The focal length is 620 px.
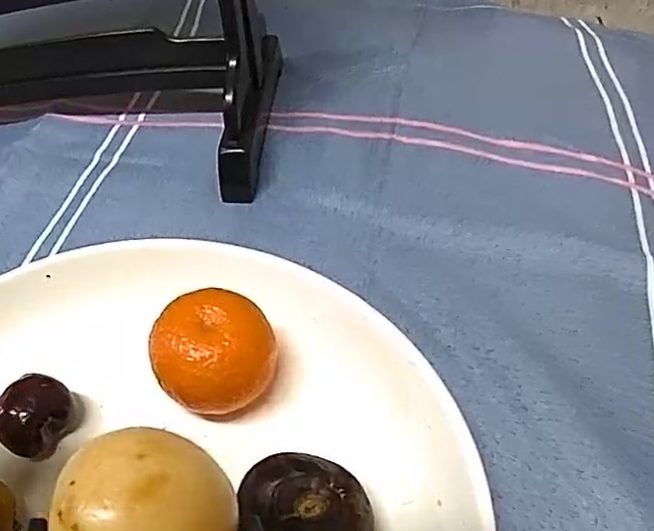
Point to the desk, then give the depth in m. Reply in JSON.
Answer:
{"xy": [605, 289], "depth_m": 0.257}

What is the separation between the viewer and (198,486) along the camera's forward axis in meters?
0.10

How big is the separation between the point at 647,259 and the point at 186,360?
217 millimetres

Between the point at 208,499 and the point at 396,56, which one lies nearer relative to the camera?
the point at 208,499

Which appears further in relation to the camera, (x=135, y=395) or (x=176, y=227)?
(x=176, y=227)

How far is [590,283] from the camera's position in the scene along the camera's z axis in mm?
259

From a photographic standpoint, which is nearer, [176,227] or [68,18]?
[176,227]

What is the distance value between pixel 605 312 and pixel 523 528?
0.339 feet

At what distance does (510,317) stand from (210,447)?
134 millimetres

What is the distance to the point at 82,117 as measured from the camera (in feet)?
1.25

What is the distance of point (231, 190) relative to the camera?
31.8 cm

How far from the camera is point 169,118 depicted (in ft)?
1.23

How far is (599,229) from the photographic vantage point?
11.02 inches

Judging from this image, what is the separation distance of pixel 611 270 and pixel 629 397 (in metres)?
0.06

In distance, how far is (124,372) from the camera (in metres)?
0.23

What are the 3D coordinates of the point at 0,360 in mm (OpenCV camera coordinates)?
(-136, 37, 228)

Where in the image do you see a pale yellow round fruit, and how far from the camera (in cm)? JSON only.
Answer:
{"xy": [144, 523], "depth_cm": 9.0}

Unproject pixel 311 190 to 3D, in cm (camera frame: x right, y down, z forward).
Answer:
(-0.7, -3.8, 31.7)

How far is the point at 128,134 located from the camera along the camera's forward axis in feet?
1.20
